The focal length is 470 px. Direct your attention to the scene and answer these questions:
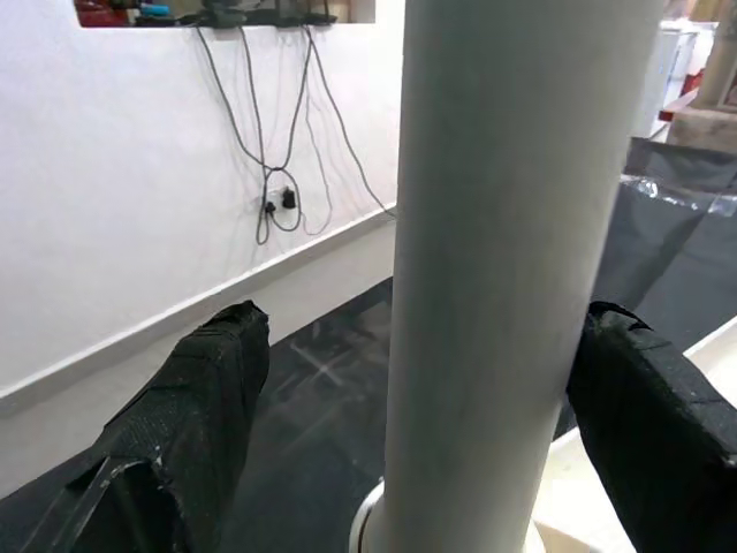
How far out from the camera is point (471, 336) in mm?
73

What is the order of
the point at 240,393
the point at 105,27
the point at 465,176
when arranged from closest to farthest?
the point at 465,176
the point at 240,393
the point at 105,27

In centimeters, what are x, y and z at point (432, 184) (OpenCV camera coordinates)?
(0.8, -1.2, 6.5)

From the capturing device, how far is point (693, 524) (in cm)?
6.4

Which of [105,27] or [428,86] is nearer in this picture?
[428,86]

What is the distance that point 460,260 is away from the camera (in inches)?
2.69

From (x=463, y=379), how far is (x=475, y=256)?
0.022 m

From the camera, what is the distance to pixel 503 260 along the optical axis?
0.222 feet

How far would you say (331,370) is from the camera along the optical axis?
241mm

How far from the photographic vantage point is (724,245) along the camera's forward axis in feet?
1.197

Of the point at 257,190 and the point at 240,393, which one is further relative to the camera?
the point at 257,190

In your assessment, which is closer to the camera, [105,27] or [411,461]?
[411,461]

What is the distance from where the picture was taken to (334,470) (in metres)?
0.188

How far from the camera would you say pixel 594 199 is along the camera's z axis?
67mm

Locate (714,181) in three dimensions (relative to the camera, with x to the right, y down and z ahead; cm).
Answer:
(36.9, -9.8, 49.7)

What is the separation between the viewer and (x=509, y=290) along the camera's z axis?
0.228 feet

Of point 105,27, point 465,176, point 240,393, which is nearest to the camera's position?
point 465,176

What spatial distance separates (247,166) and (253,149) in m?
0.056

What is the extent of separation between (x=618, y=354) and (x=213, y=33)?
1.347 m

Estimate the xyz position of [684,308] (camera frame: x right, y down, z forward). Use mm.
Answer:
(199, 23, 293)

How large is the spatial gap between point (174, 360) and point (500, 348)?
5.4cm

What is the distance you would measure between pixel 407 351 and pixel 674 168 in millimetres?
586

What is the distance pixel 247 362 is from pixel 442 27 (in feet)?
0.223
